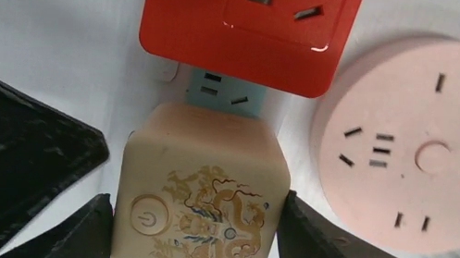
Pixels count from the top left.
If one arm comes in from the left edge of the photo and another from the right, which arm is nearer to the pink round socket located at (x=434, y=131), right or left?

Right.

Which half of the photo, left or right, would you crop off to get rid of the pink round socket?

Right.

